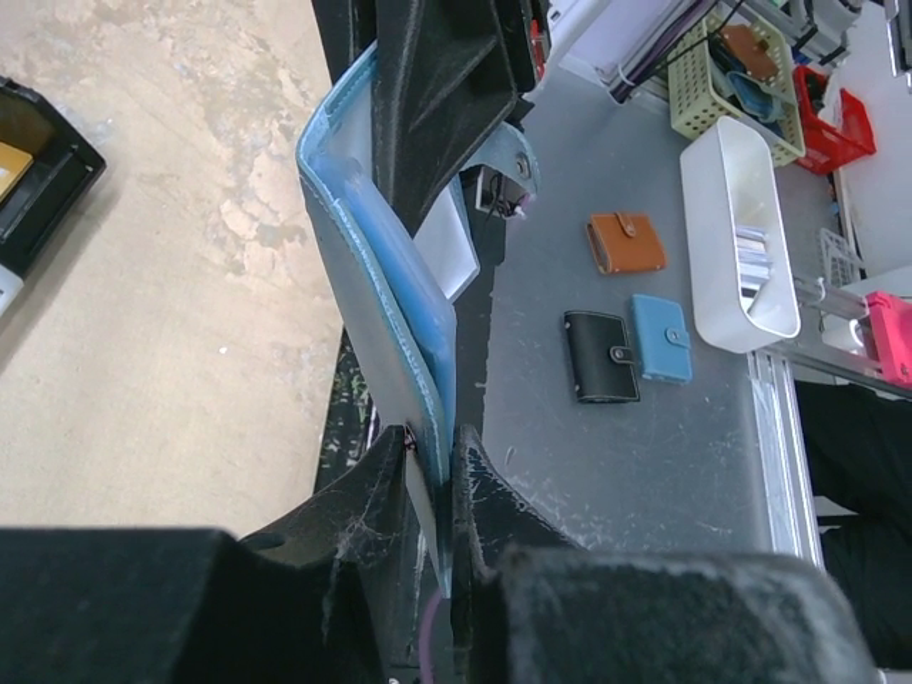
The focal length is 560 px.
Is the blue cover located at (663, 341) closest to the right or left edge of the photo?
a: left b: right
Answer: b
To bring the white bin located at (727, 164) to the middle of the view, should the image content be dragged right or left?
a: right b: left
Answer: b
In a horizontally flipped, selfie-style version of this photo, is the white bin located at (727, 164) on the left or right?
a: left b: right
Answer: a
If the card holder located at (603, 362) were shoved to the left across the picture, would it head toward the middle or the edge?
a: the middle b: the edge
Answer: a
